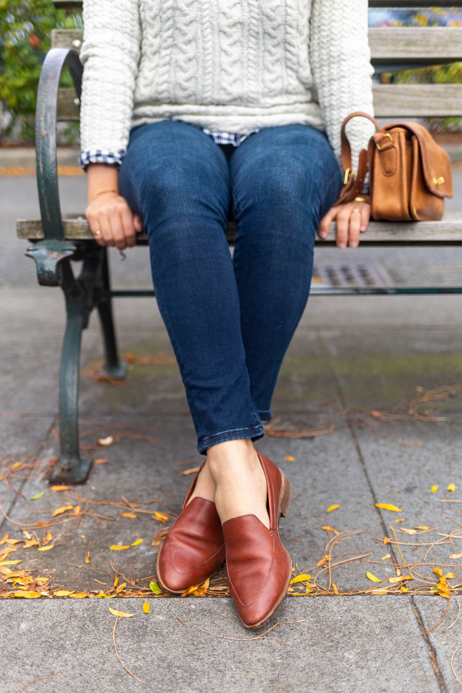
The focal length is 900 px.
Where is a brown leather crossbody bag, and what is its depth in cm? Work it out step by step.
Location: (399, 173)
Opposite edges: (342, 141), (450, 197)
Apparent size = √((450 - 342)² + (197 - 141)²) = 122 px
Physical size ≈ 19.1 cm
Depth = focal length × physical size / apparent size = 900 × 19.1 / 122 = 140.9 cm
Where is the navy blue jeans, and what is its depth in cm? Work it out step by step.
Location: (219, 284)
Opposite edges: (227, 145), (230, 439)
Apparent size = √((230 - 227)² + (439 - 145)²) = 294 px
Physical size ≈ 43.3 cm
Depth = focal length × physical size / apparent size = 900 × 43.3 / 294 = 132.6 cm
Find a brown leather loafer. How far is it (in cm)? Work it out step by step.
Location: (259, 553)
Opposite edges: (249, 627), (270, 459)
Apparent size = √((270 - 249)² + (627 - 459)²) = 169 px
Physical size ≈ 22.8 cm
Depth = focal length × physical size / apparent size = 900 × 22.8 / 169 = 121.4 cm
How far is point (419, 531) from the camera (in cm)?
136.3
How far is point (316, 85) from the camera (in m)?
1.513
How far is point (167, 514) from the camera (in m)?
1.423
